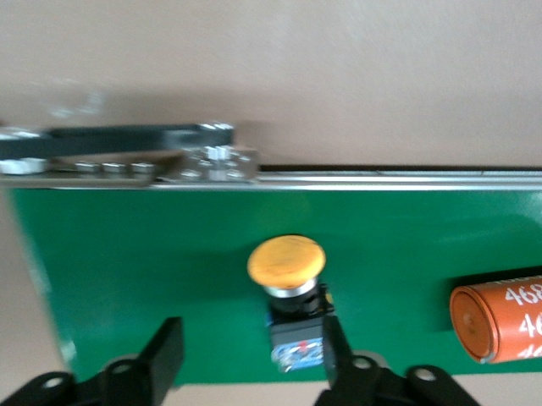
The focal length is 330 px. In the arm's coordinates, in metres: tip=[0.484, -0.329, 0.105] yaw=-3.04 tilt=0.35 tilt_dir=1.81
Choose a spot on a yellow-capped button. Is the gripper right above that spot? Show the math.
Yellow-capped button: at (288, 262)
Spot straight below the gripper: (253, 281)
Error right in the image ≈ 0.021 m
Error up in the image ≈ 0.019 m
Image right, in the arm's axes = (cos(yaw), sin(yaw)) = (cos(-3.04), sin(-3.04)) = (-0.995, -0.101)
Image up, in the arm's axes = (-sin(yaw), cos(yaw)) = (0.101, -0.995)
Move = error right × image right + error up × image up = 0.021 × (-0.995, -0.101) + 0.019 × (0.101, -0.995) = (-0.019, -0.021) m
New position = tip + move = (0.484, -0.329) + (-0.019, -0.021) = (0.465, -0.350) m
Length of the move = √((-0.019)² + (-0.021)²) = 0.028 m
Lined up (within 0.02 m)? 0.028 ≥ 0.02, so no
